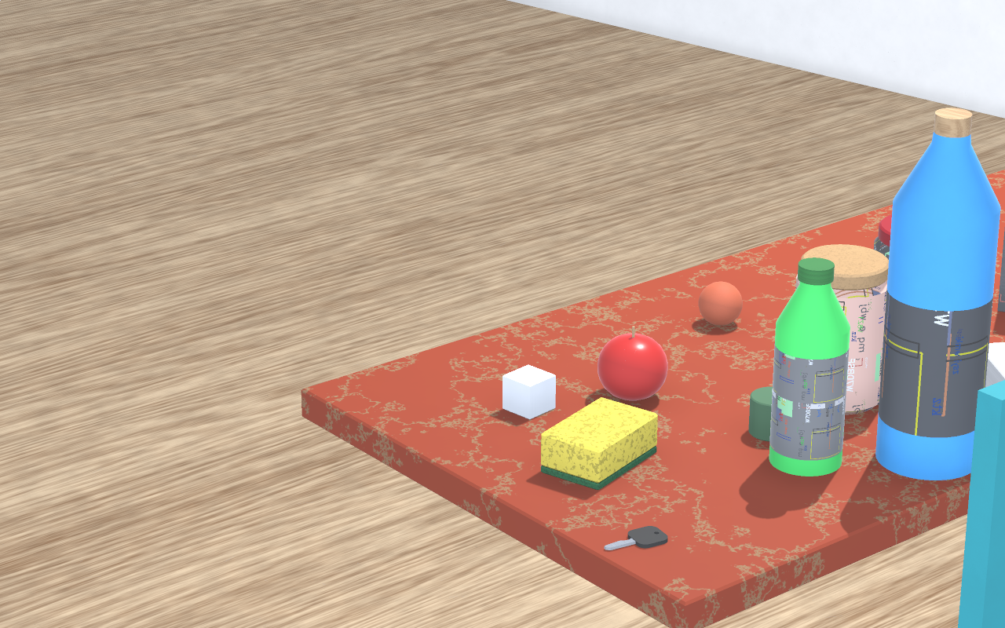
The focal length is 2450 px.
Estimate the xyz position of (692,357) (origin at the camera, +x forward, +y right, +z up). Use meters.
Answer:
(2.314, 0.179, -0.041)

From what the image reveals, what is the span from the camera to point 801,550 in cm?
195.8

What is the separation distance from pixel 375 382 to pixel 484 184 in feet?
10.15

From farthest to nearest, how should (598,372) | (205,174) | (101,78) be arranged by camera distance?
1. (101,78)
2. (205,174)
3. (598,372)

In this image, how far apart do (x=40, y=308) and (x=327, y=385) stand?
99.48 inches

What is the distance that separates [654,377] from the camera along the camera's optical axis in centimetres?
219.6

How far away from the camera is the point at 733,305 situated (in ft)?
7.75

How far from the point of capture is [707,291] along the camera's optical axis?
2370mm

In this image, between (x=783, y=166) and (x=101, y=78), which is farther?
(x=101, y=78)

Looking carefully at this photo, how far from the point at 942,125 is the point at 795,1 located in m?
4.16

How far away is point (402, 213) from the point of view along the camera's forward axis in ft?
16.94

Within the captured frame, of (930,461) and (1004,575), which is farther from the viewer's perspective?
(930,461)

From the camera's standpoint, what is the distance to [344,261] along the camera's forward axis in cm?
490.7

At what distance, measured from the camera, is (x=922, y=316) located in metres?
2.02

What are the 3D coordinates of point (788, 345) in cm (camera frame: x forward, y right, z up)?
(204.5, 23.9, -2.6)

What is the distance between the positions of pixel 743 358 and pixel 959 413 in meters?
0.30

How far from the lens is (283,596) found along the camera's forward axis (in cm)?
364.0
